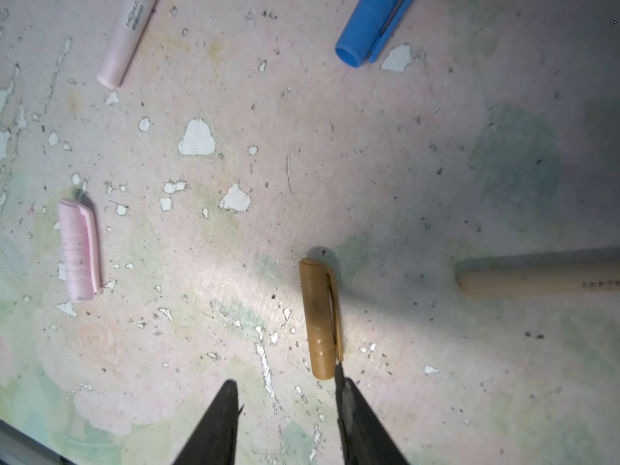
**Question:** If a cloth were dragged sideways across the view toward the left, which would be the final one it met, the brown cap at 321,317 or the pink cap at 79,249?
**Answer:** the pink cap

**Question:** If this camera image were flipped horizontally twice, which side of the brown cap at 321,317 would the pink cap at 79,249 be on: right or left?
**Answer:** left

